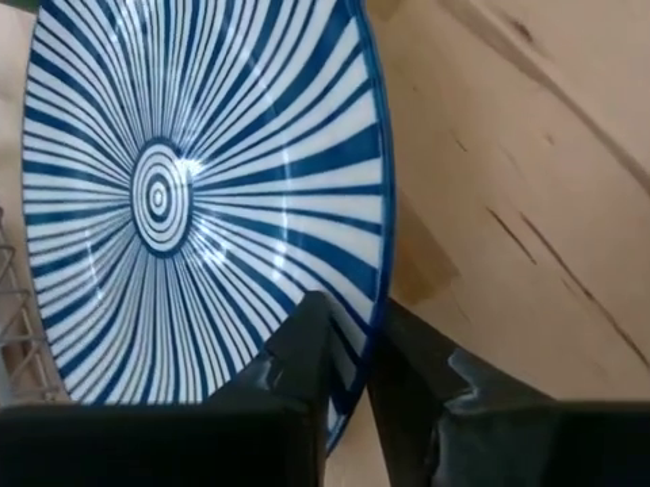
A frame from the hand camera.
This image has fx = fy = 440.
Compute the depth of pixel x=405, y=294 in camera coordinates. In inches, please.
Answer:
4.7 in.
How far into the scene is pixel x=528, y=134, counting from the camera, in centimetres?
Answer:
10.3 cm.
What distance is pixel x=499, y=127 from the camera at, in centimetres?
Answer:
10.6 cm.
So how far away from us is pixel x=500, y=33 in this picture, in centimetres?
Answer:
10.6 cm.
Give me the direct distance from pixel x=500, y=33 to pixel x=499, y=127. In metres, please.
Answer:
0.022 m.
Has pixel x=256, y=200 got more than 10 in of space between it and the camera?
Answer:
No.
